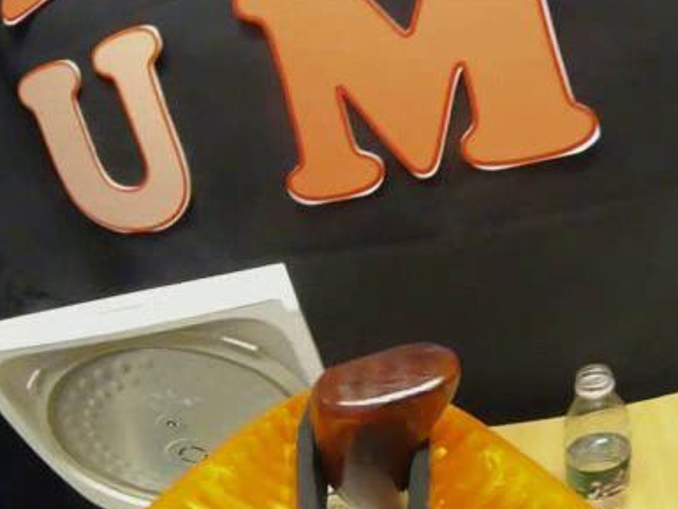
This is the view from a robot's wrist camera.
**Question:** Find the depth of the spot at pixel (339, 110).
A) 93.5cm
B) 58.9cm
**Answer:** B

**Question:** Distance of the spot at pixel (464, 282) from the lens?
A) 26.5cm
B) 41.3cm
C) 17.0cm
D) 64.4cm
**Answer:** D

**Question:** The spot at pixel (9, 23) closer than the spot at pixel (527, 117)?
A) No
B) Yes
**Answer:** A

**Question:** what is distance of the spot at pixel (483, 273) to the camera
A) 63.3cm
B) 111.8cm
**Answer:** A

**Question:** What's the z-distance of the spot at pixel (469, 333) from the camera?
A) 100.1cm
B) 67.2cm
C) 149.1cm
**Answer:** B

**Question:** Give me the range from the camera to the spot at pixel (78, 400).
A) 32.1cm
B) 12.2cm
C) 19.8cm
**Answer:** A

